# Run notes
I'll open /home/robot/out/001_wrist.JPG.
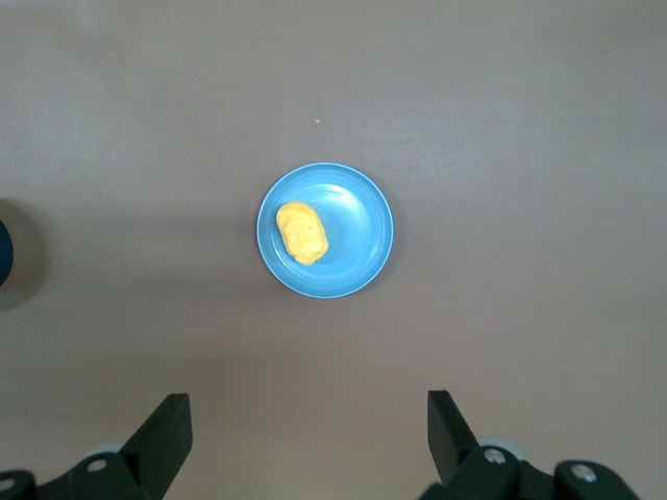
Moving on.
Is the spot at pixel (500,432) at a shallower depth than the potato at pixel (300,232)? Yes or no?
No
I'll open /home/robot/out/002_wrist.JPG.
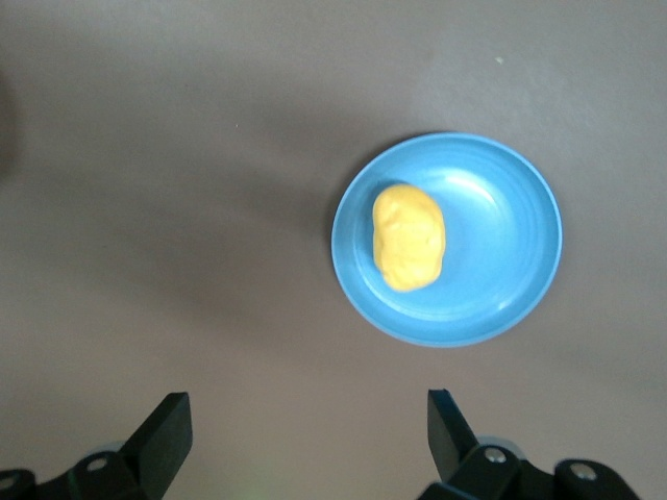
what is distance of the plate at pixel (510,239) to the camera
14.0 in
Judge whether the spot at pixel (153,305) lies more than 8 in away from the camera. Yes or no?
Yes
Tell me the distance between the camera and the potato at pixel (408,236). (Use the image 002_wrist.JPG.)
12.7 in
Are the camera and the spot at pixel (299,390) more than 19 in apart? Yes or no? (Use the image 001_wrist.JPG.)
Yes
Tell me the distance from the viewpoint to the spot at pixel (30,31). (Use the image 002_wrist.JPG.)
14.7 in
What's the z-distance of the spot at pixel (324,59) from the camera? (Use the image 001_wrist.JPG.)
22.2 in
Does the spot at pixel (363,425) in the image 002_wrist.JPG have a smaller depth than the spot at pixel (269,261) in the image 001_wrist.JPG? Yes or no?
Yes
